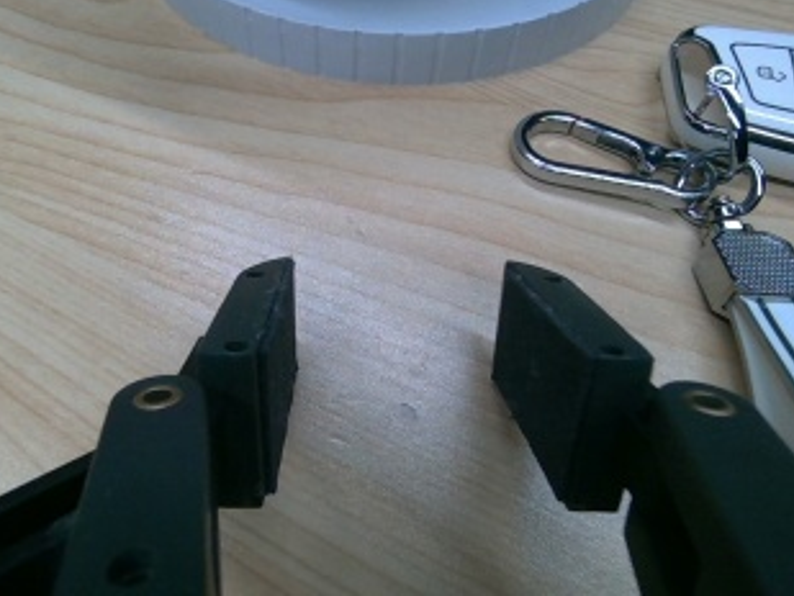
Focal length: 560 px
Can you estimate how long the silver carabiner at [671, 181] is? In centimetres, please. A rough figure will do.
around 5 centimeters
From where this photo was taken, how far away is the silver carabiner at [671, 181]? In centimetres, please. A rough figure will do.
around 13 centimeters
